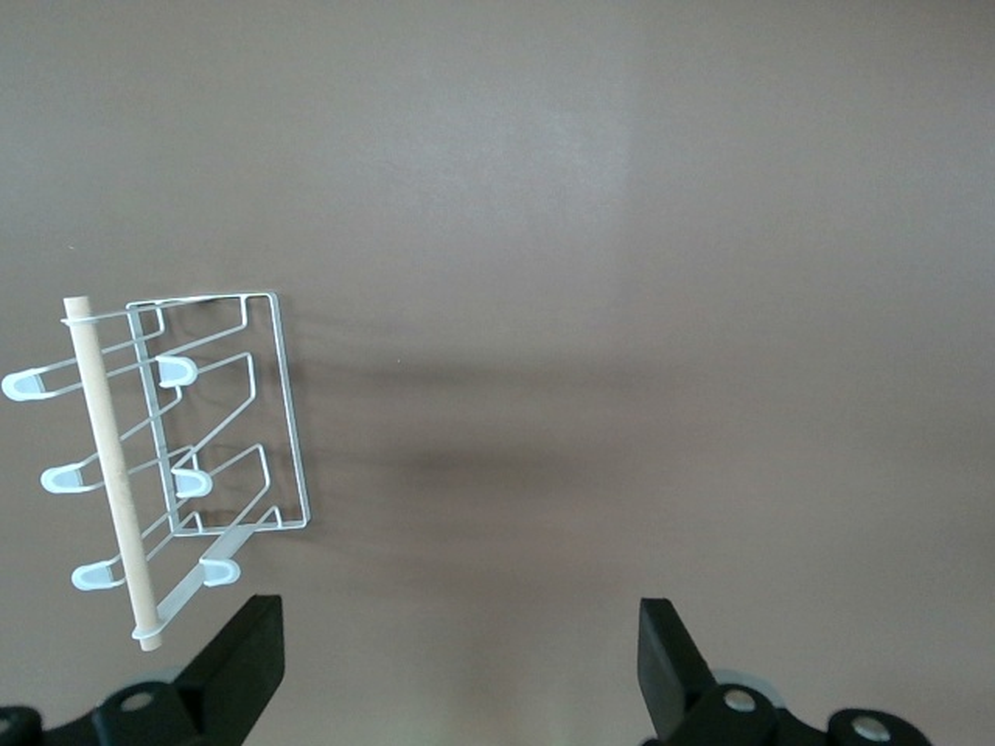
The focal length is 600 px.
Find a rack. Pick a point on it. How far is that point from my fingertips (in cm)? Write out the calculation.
Where the fingertips would meet: at (464, 607), depth ≈ 16.4 cm
Rack: at (215, 454), depth ≈ 56.7 cm
Forward = object depth − fingertip depth = 56.7 − 16.4 = 40.3 cm
Right of the fingertips ≈ -26.1 cm
Down from the fingertips ≈ 0.9 cm
Distance = √(forward² + right² + down²) = √(40.3² + (-26.1)² + 0.9²) = 48.0 cm
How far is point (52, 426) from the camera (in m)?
0.565
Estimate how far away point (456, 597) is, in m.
0.603
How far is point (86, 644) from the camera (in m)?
0.619
